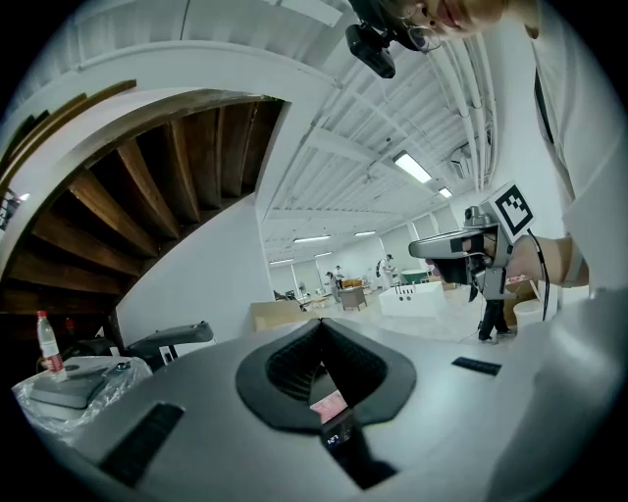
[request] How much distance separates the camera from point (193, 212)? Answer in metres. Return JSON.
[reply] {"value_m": 1.106}
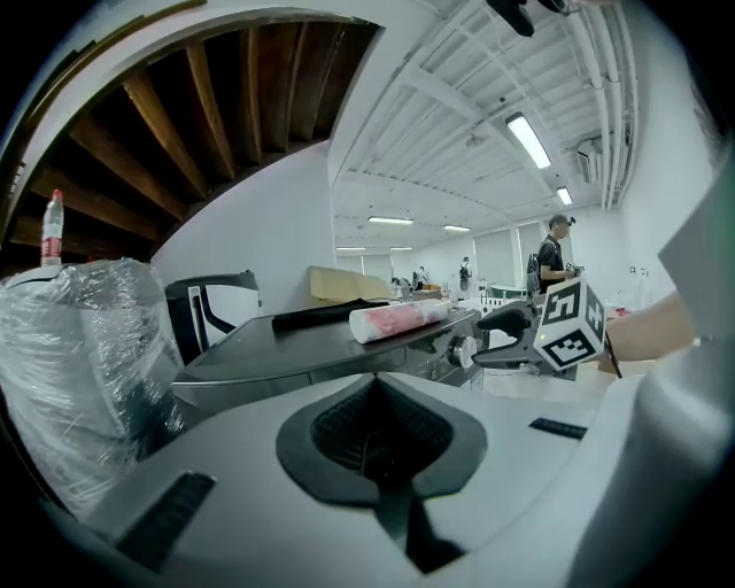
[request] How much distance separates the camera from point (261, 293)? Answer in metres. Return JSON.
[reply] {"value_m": 1.385}
